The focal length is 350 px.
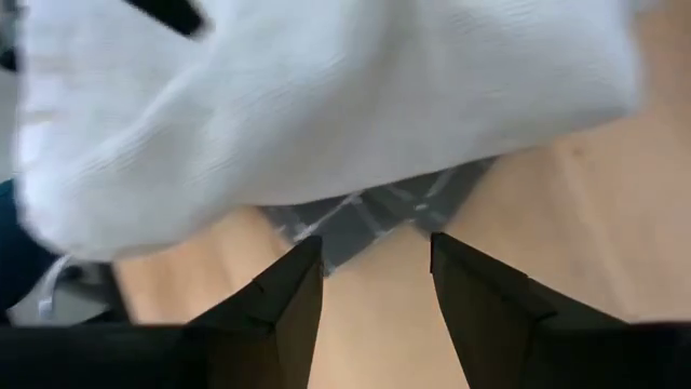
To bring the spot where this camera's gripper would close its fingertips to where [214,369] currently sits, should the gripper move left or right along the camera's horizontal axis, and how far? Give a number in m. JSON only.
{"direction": "left", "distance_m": 0.025}

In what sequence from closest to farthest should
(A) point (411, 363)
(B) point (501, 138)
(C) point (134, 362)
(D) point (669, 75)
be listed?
(C) point (134, 362)
(B) point (501, 138)
(D) point (669, 75)
(A) point (411, 363)

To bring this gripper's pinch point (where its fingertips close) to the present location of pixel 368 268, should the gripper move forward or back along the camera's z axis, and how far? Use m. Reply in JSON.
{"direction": "forward", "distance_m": 0.096}

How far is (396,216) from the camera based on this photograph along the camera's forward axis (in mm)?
192

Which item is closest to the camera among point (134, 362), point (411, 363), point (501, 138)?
point (134, 362)

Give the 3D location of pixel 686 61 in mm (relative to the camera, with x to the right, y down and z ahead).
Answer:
(155, -61, 157)

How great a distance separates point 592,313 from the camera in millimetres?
61

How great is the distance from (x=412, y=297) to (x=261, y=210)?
0.351ft

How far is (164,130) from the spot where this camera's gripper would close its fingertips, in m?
0.083

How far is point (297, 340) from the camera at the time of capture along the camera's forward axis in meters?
0.074

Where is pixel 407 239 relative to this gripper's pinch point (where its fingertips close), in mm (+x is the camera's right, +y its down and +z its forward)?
(25, 7, 89)

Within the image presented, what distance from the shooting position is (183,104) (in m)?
0.116

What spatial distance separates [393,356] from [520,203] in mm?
113

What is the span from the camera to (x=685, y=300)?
0.163m

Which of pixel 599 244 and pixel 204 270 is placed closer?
pixel 599 244

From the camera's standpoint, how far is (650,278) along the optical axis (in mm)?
166

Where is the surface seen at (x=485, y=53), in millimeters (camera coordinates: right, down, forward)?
(40, -40, 99)

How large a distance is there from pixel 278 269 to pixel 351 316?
145 mm

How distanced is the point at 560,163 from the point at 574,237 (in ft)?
0.124

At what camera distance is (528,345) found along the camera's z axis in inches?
2.40

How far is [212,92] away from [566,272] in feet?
0.605

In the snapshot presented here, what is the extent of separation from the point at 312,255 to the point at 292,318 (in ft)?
0.072

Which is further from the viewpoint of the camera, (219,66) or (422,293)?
(422,293)

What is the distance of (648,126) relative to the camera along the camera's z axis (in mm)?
163

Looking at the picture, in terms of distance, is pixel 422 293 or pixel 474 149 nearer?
pixel 474 149

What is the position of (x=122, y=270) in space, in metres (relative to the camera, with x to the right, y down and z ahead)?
(-0.167, 0.057, 0.259)

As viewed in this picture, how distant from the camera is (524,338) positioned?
0.203 feet
